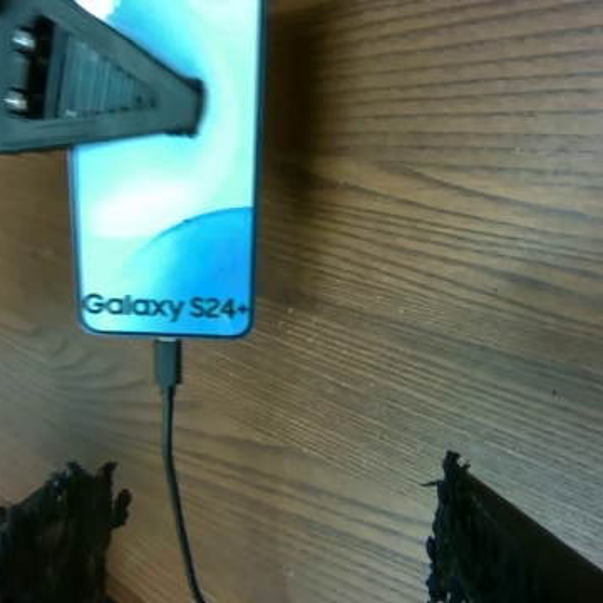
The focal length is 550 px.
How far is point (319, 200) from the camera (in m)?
0.285
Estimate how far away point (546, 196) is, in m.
0.224
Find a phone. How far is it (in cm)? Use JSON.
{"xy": [161, 186], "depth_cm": 21.2}
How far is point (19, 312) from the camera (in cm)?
47.4
